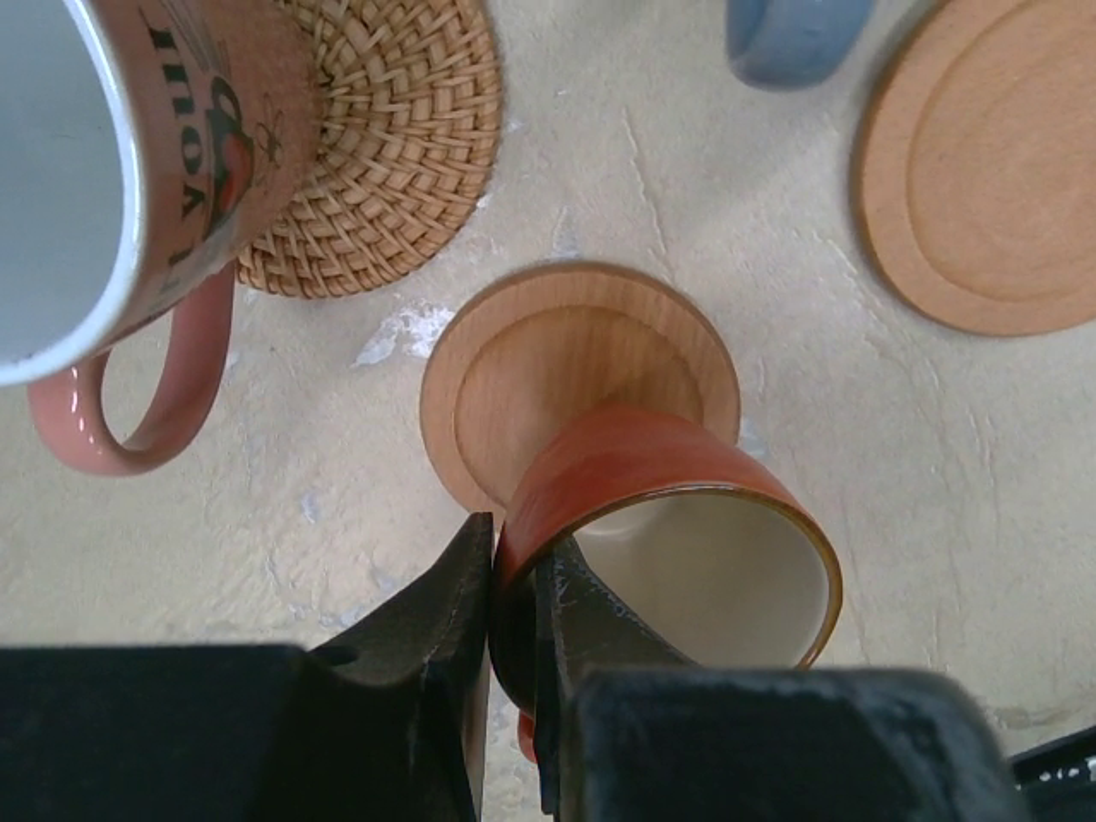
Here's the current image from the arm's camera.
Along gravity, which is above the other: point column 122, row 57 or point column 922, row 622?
point column 122, row 57
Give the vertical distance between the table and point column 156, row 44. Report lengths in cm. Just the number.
8.8
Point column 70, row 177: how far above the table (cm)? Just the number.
4.0
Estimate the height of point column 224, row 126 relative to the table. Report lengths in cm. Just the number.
7.7
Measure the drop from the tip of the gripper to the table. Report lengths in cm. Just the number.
5.3
